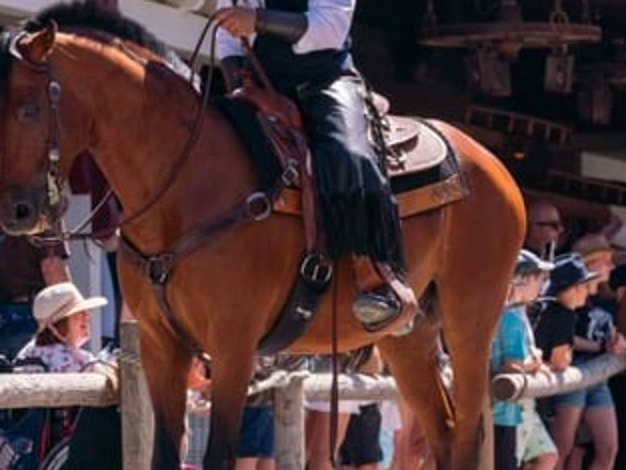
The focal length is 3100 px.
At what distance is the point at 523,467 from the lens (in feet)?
54.2

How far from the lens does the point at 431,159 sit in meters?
12.0

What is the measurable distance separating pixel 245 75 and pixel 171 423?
132 cm

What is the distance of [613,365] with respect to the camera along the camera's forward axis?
17850mm

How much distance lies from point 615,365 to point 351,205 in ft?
22.9

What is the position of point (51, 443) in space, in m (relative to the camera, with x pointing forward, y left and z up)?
(13.49, 1.13, -0.90)

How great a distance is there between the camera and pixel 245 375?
1102cm

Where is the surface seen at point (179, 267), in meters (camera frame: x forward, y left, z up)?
(10.89, 0.47, -0.11)

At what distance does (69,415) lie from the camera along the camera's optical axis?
13.6 m

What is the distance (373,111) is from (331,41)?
1.80 feet

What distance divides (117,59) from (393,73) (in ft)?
34.7

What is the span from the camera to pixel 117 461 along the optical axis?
42.1 ft

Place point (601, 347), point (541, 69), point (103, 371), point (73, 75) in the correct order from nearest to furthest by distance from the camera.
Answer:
1. point (73, 75)
2. point (103, 371)
3. point (601, 347)
4. point (541, 69)

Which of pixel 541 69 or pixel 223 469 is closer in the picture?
pixel 223 469

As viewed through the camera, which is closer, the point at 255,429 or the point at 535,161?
the point at 255,429

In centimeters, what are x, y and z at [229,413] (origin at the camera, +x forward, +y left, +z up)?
(1102, 30, -63)

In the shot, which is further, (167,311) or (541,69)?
(541,69)

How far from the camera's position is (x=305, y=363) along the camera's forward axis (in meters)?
14.2

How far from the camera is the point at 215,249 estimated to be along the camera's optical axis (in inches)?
429

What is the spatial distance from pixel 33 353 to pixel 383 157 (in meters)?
2.90

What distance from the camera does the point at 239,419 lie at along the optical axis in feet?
36.4

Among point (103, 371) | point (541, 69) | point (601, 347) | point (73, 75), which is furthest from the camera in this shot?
point (541, 69)

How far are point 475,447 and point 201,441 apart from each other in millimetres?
3233
